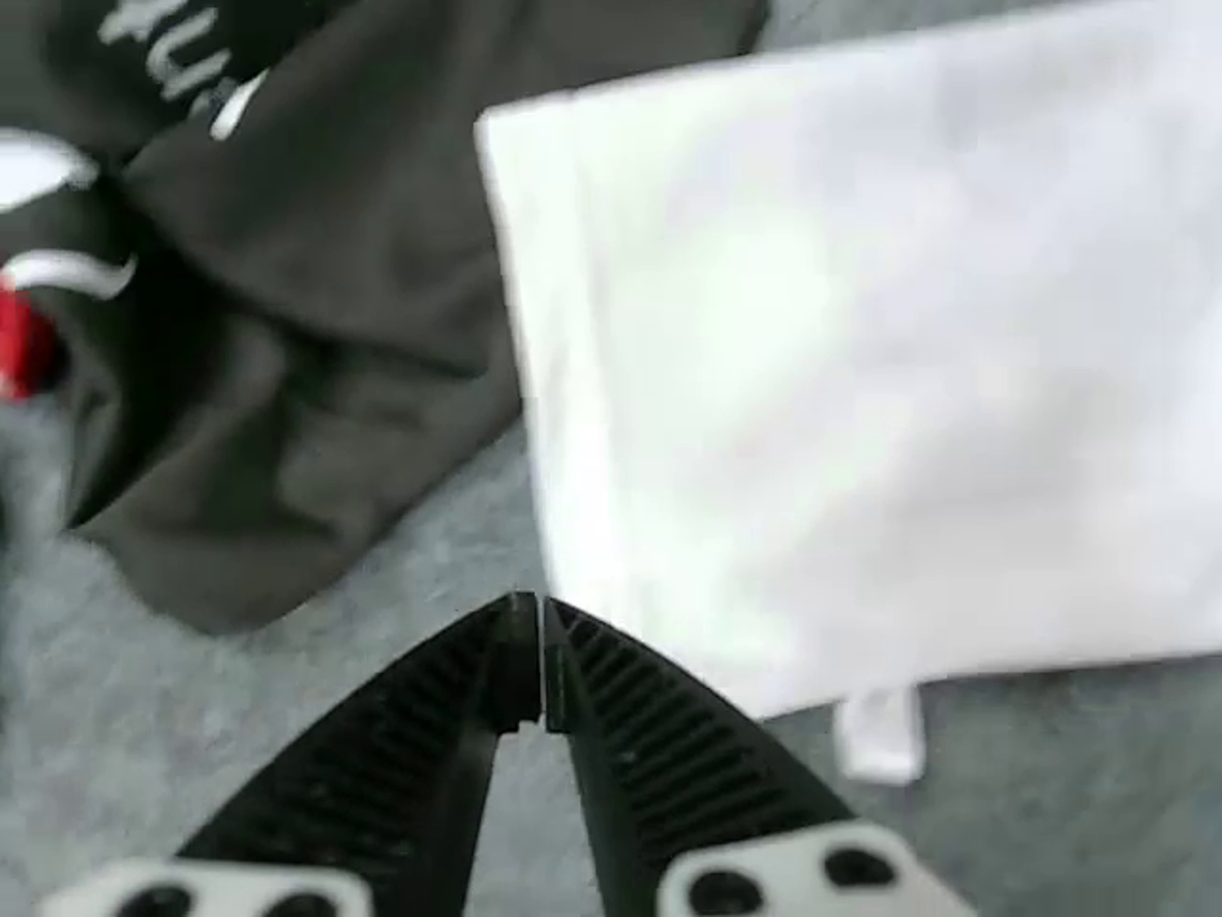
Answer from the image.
Input: Estimate how far from the lens the small tag is.
Output: Around 0.198 m.
Input: gripper aperture needed for the small tag?
Output: The small tag: about 0.020 m.
